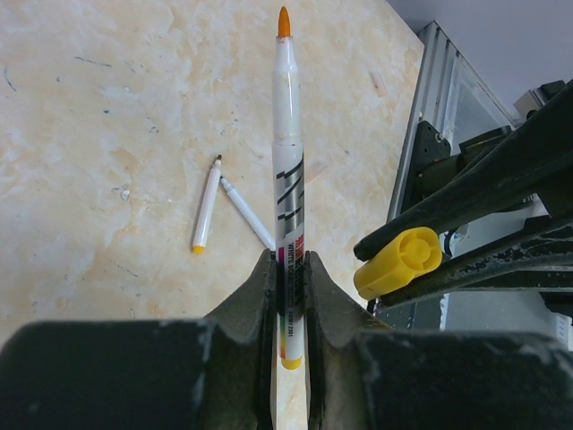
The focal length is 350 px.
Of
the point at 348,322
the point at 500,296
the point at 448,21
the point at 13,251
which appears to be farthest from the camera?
the point at 448,21

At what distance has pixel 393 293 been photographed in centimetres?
10.0

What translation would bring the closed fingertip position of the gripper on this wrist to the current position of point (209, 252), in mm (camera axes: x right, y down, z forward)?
(-67, 11, 137)

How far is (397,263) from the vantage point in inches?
3.47

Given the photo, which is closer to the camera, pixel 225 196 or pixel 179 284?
pixel 179 284

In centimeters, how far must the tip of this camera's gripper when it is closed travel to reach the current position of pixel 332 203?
23.3

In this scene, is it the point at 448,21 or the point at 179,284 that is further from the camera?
the point at 448,21

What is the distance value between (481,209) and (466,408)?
7.4 cm

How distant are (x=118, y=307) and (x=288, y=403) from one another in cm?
16.6

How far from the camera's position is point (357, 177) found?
1.336ft

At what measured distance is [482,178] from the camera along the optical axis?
9.1 centimetres

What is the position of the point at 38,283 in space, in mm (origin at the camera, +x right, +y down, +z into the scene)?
(-158, 42, 216)

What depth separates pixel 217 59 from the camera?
324mm

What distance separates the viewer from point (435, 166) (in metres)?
0.439

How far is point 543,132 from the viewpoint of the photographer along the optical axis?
8.4 cm

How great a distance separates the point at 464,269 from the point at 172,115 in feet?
0.861

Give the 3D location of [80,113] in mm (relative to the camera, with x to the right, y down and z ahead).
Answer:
(-151, -73, 248)

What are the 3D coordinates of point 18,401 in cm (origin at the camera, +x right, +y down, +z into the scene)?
(-2.4, 1.6, 3.0)

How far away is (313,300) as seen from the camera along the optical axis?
9.5 cm

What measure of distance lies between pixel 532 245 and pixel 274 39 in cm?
35.5

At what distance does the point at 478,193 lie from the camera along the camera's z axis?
9.1 cm

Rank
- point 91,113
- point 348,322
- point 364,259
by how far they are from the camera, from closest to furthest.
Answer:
point 348,322 < point 364,259 < point 91,113

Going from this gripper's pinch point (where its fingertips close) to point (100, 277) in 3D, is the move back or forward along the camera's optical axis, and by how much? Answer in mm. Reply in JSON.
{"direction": "forward", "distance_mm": 88}

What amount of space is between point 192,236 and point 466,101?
1.763 ft

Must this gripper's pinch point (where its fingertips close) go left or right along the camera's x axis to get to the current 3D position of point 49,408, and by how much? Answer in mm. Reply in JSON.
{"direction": "left", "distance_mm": 22}

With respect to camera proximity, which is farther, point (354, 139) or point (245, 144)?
point (354, 139)

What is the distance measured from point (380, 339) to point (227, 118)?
1.009 ft
